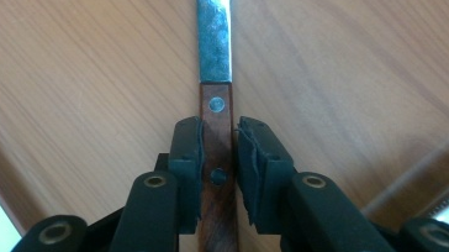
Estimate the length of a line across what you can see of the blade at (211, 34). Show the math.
Actual span ≈ 1.1 cm
Edges: (199, 34), (230, 34)
Apparent span = 230 - 199 = 31 px
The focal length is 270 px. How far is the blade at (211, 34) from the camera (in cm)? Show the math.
Distance = focal length × actual span / apparent span = 270 × 1.1 / 31 = 9.6 cm
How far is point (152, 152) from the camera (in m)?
0.113
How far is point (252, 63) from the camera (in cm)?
11.4
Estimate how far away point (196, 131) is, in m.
0.087
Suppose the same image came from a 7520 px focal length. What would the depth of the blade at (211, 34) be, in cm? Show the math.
Distance = focal length × actual span / apparent span = 7520 × 1.1 / 31 = 266.8 cm
